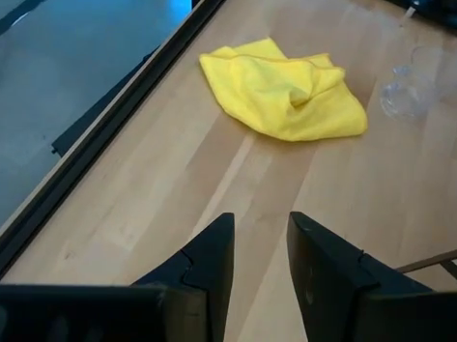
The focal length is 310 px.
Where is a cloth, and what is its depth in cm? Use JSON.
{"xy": [285, 95], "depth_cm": 39.1}
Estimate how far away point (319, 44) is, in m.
0.529
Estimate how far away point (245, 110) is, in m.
0.424
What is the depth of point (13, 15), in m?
1.606
